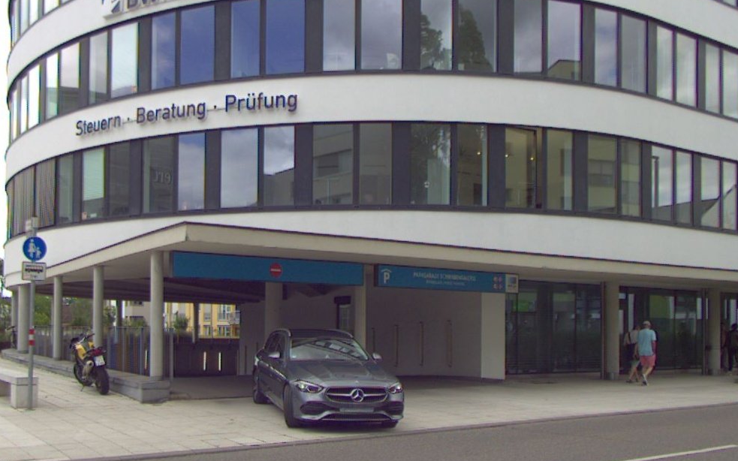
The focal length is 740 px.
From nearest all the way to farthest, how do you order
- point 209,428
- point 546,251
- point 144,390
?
point 209,428 → point 144,390 → point 546,251

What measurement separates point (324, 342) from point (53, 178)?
49.4ft

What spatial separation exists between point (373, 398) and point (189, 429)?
294 centimetres

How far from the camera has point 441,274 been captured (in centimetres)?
1885

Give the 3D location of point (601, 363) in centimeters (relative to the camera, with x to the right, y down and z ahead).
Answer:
(682, 387, 2326)

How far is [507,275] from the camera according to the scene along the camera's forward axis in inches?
802

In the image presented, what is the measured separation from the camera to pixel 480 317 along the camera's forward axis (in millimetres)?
21405

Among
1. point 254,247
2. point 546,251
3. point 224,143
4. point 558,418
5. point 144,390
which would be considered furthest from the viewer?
point 224,143

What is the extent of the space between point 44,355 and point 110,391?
830 centimetres

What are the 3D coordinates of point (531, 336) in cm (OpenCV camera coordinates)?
(523, 339, 2520)

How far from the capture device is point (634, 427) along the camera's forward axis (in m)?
11.3

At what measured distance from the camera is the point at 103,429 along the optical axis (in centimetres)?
913

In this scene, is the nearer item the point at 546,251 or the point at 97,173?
the point at 546,251

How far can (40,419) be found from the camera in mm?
9476

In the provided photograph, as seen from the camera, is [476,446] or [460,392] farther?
[460,392]

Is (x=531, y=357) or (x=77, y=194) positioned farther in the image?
(x=531, y=357)

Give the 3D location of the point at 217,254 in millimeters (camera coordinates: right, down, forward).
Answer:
(-3102, 457, 14868)

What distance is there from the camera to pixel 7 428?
8729 millimetres

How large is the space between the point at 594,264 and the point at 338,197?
6.82 meters

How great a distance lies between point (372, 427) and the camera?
10.9 m

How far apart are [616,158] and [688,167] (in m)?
2.61

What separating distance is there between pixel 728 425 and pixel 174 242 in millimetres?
9822

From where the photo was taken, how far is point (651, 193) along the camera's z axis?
27.1m
